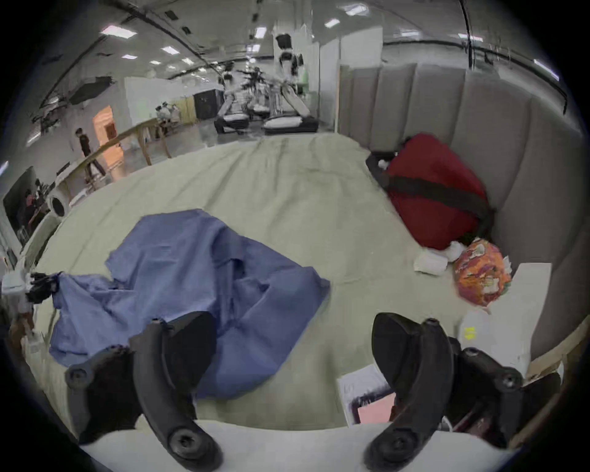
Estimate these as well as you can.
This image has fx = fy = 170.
measured depth of the point at (401,183): 27 centimetres.
measured depth of the point at (156,202): 37 centimetres.
the point at (352,100) depth beyond the point at (188,175): 7 centimetres.
camera-nearest of the point at (305,119) and the point at (373,375): The point at (373,375).
direct distance the point at (156,202)–the point at (321,281): 46 centimetres.
